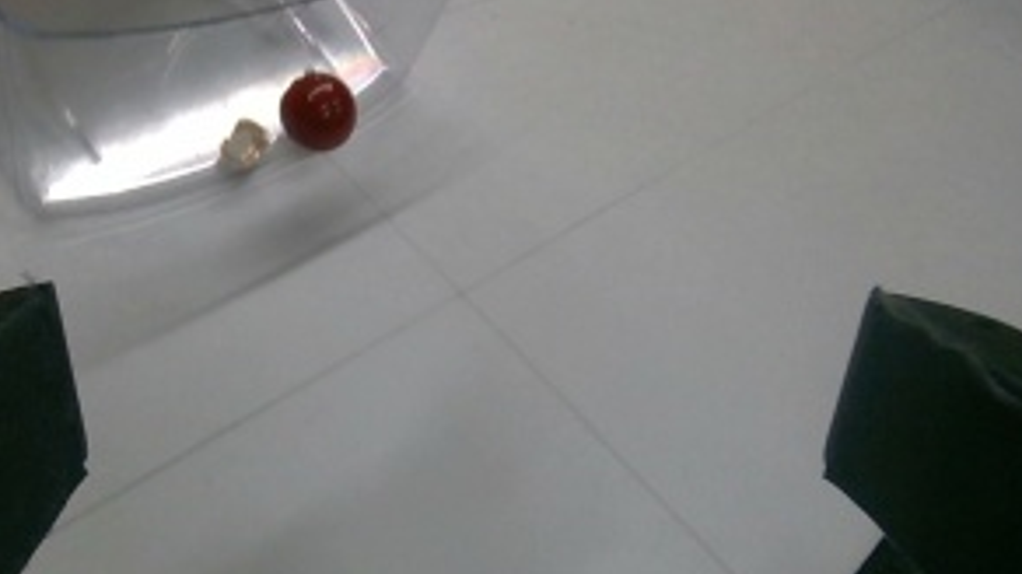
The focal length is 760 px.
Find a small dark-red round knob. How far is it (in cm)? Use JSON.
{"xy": [316, 106], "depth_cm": 16.8}
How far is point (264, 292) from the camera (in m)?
0.18
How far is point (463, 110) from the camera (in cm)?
23.0
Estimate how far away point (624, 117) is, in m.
0.25
